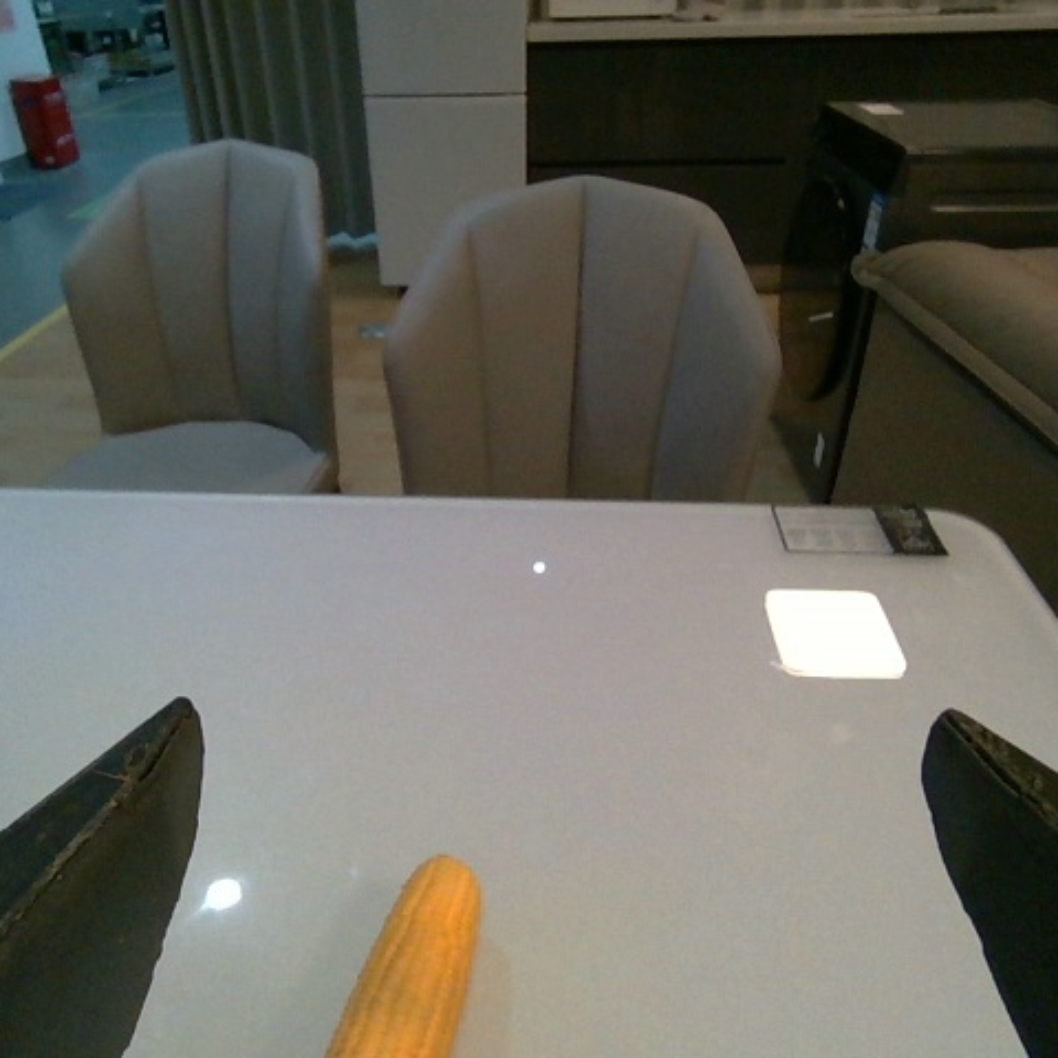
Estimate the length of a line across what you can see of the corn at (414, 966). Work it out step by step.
Real span ≈ 4.6 cm
Edges: (372, 950), (468, 988)
Span in pixels = √((468 - 372)² + (988 - 950)²) = 103 px
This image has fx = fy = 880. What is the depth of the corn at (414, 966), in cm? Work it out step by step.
Distance from the camera = focal length × real span / span in pixels = 880 × 4.6 / 103 = 39.3 cm
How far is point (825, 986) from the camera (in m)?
0.427
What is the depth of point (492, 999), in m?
0.412
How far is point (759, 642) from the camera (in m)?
0.656
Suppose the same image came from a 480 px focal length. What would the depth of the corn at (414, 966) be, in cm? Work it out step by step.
Distance from the camera = focal length × real span / span in pixels = 480 × 4.6 / 103 = 21.4 cm
